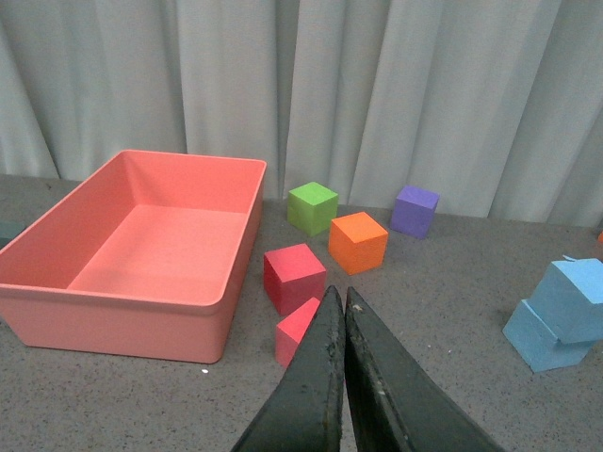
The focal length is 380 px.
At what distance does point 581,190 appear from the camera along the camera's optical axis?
680 millimetres

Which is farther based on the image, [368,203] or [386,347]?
[368,203]

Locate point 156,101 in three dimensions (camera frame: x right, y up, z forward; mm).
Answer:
(-248, 225, 645)

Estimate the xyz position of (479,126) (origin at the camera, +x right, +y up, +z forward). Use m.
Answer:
(0.292, 0.172, 0.612)

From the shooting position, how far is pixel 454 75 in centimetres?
58.6

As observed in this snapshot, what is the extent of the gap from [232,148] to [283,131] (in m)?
0.10

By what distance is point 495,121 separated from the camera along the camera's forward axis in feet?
1.98

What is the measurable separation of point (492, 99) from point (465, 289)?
0.30m

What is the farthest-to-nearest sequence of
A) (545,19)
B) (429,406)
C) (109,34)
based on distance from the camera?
(109,34), (545,19), (429,406)

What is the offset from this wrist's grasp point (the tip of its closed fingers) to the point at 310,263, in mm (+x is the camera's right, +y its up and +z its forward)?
(2, -21, 367)

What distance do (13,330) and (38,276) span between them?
64 millimetres

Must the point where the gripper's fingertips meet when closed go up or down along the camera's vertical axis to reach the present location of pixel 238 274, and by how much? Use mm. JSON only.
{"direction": "down", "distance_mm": 34}

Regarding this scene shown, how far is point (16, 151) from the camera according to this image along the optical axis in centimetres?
70.7

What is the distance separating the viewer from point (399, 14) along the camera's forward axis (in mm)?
529

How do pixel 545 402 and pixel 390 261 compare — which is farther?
pixel 390 261

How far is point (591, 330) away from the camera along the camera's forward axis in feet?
1.25

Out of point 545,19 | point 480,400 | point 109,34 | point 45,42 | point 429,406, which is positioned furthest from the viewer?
point 45,42

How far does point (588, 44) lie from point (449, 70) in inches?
7.59

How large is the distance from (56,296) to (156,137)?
404 millimetres

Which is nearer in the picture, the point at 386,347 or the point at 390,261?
the point at 386,347

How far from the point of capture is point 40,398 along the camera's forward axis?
364mm

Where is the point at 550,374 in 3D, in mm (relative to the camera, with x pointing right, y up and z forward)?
(285, -163, 424)

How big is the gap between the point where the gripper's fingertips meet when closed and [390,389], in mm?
39

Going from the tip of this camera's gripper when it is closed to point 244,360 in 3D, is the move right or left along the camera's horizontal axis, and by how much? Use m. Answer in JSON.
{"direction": "left", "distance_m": 0.072}

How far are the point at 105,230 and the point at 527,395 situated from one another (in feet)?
1.94

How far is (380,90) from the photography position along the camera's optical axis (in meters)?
0.59

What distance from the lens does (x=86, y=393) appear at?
37.1 centimetres
